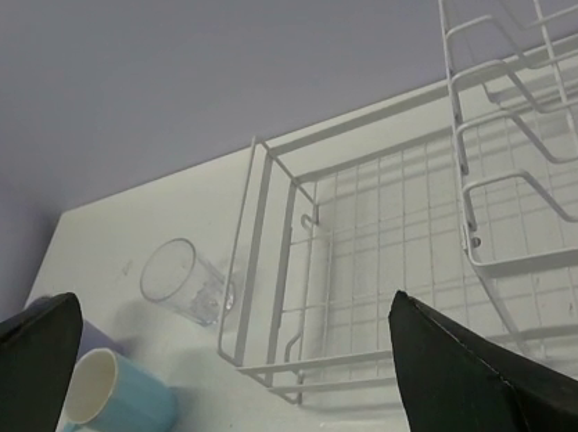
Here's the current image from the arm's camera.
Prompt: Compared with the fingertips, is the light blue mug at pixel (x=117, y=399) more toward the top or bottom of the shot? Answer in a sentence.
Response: The light blue mug at pixel (x=117, y=399) is nearer the bottom of the shot than the fingertips.

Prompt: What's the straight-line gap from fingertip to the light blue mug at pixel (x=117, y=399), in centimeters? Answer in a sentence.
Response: The gap between the jaw tips and the light blue mug at pixel (x=117, y=399) is about 44.5 centimeters.

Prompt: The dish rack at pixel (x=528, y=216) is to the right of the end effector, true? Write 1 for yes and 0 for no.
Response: 1

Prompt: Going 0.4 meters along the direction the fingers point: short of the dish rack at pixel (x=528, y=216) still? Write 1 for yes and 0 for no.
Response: 0

